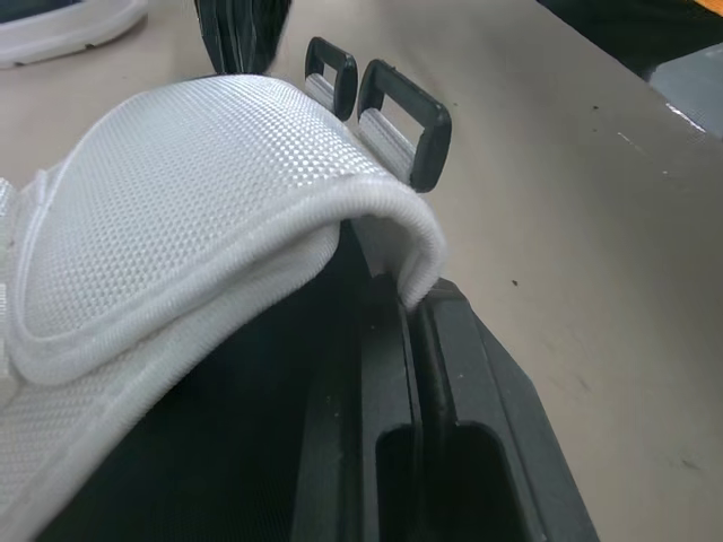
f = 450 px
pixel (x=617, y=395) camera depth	0.108 metres
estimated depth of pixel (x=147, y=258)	0.066 metres
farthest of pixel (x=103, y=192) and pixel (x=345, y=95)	Pixel (x=345, y=95)
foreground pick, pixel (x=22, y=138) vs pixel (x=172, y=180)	Pixel (x=172, y=180)
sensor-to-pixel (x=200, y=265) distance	0.062 metres
